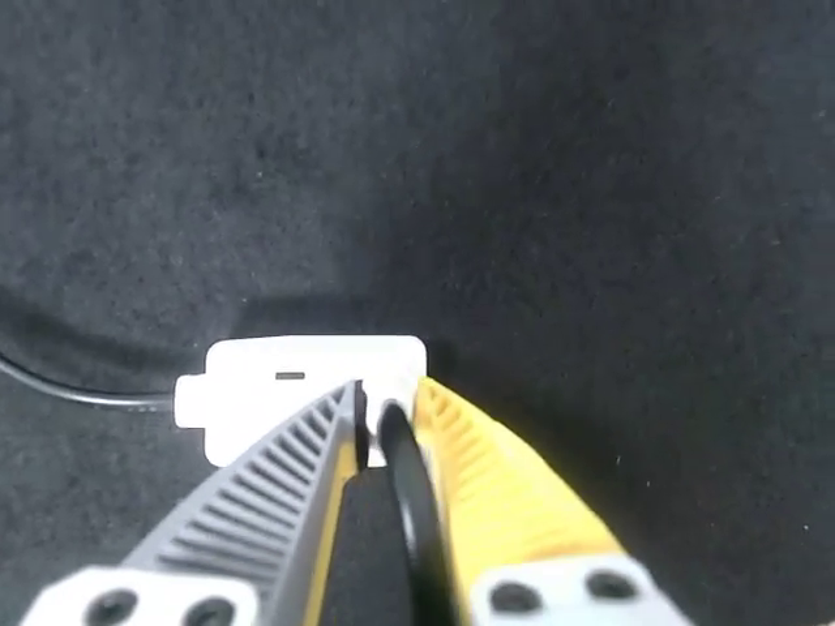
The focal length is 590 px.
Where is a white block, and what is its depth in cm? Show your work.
Pixel: (261, 391)
Edge pixels: (175, 415), (426, 355)
Size in the image = √((426 − 175)² + (415 − 355)²) = 258 px
Actual size ≈ 5.5 cm
Distance from the camera = focal length × actual size ÷ size in the image = 590 × 5.5 ÷ 258 = 12.6 cm
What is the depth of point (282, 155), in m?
0.115
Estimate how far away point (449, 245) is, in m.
0.122
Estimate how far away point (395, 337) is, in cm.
12.6
